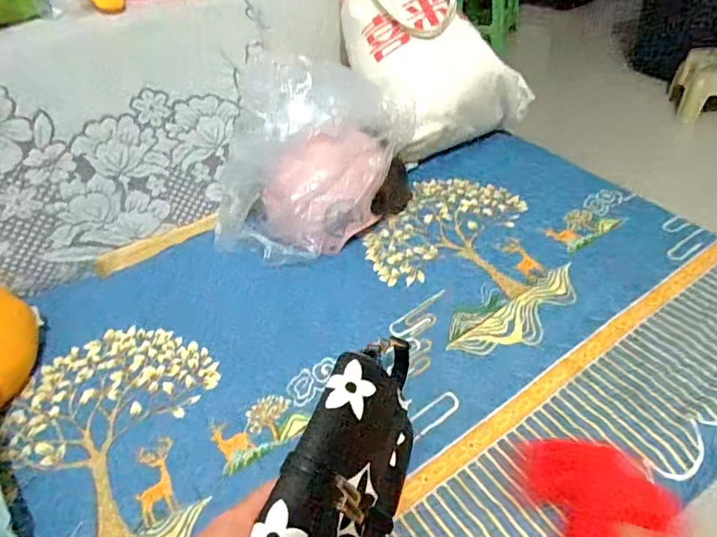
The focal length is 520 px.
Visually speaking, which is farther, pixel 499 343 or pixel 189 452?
pixel 499 343

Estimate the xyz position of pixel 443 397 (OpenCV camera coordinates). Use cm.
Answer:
(10.4, 15.9, 63.4)

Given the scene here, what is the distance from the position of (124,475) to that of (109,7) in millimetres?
684

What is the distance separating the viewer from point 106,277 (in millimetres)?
874

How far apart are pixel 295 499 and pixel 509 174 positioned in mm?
747

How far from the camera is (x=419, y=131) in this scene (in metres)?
0.953

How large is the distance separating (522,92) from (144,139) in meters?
0.694

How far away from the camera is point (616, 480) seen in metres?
0.533

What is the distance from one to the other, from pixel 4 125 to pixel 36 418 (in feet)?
1.391

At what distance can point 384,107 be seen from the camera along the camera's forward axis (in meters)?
0.819

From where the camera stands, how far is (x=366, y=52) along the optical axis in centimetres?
96.6

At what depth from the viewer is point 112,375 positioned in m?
0.706

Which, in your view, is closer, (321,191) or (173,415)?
(173,415)

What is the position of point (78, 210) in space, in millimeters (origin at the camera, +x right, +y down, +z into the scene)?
(-454, -94, 836)

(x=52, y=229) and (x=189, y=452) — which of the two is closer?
(x=189, y=452)

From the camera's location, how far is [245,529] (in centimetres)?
39.6

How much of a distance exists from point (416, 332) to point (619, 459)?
0.927ft

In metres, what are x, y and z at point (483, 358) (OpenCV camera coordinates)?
(0.165, 0.118, 0.679)

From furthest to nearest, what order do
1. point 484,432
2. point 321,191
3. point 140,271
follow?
point 140,271
point 321,191
point 484,432

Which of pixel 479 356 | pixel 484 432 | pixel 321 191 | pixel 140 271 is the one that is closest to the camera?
pixel 484 432

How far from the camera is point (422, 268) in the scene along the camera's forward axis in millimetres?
815

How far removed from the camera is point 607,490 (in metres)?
0.526

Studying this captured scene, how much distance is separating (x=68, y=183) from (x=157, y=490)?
0.508 metres
